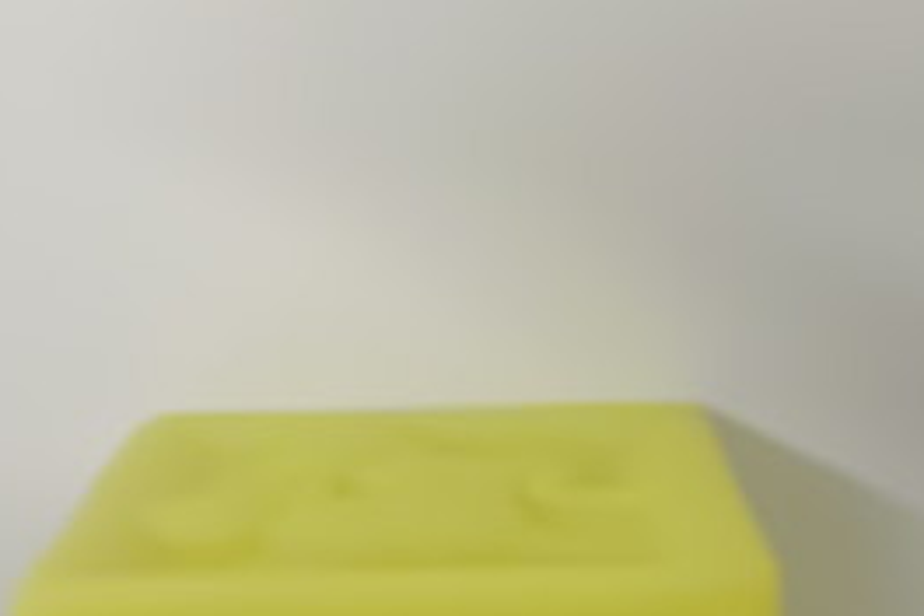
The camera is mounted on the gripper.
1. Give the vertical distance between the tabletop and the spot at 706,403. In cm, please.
It's 0.0 centimeters up.
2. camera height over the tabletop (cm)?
The camera is at 16.8 centimeters.
